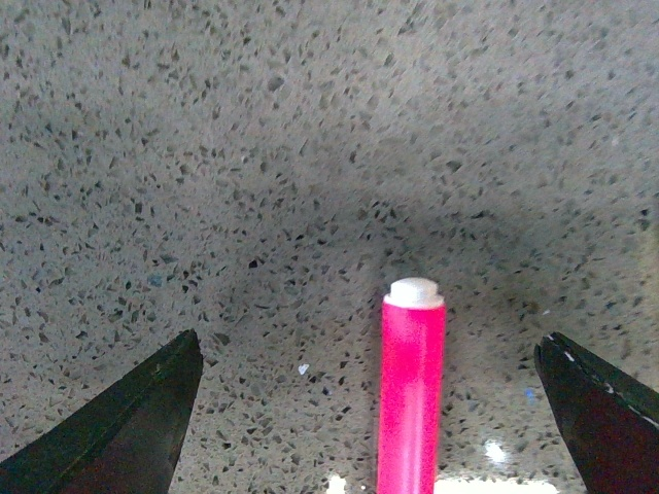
Q1. Looking at the gripper, is the pink pen @ column 413, row 309 off to its left or its right?
a. right b. left
A1. a.

Q2. Give me the depth of the pink pen @ column 413, row 309.
a. 5 cm b. 10 cm
A2. b.

